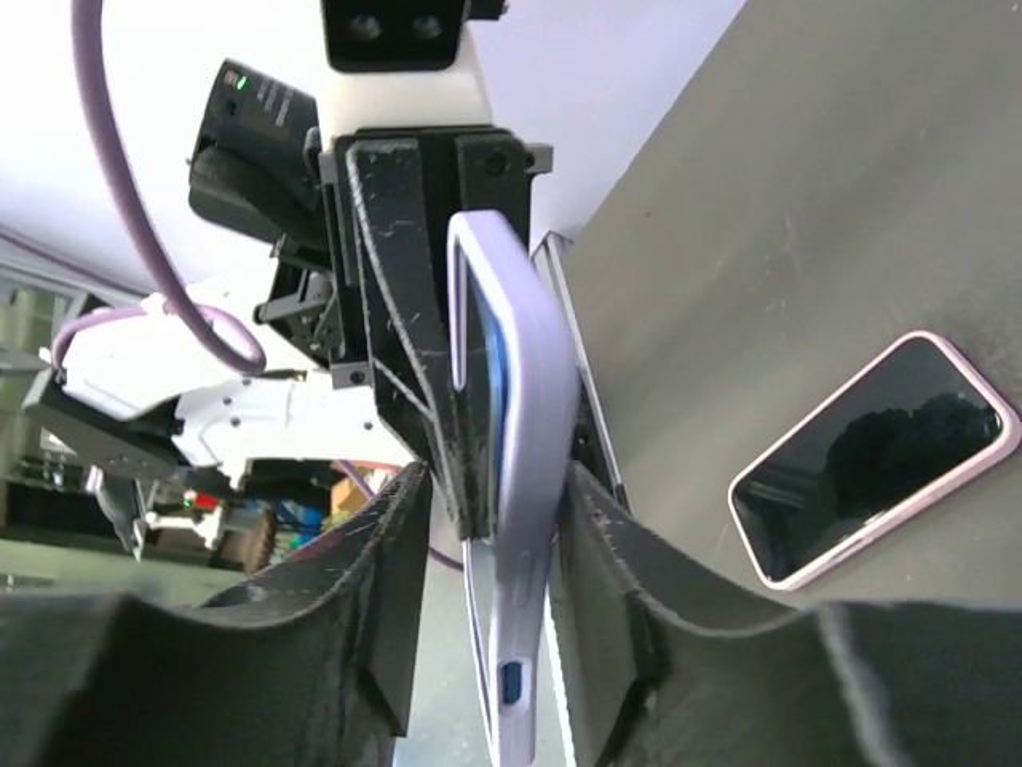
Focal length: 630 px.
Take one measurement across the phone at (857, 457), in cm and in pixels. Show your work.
Real span ≈ 15.1 cm
Edges: (740, 532), (982, 379)
Apparent span = √((982 - 740)² + (532 - 379)²) = 286 px
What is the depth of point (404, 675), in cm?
10.9
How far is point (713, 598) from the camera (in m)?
0.072
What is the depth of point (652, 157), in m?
0.600
